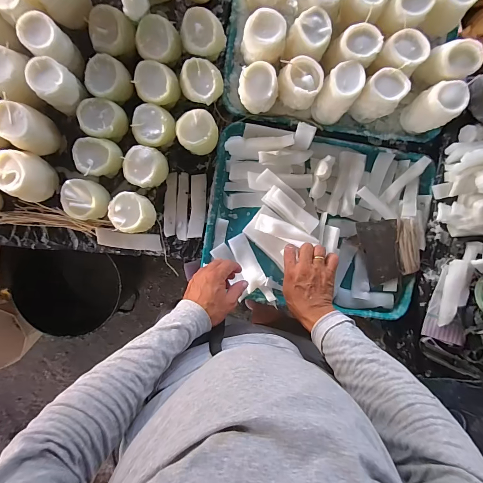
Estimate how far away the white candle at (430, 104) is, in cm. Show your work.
Endpoints: (401, 126), (468, 88)
Physical size: about 14.4 cm
Apparent size = sqrt((468 - 401)^2 + (126 - 88)^2) = 77 px
Focal length: about 300 px
Depth = focal length * physical size / apparent size = 300 * 14.4 / 77 = 56.1 cm
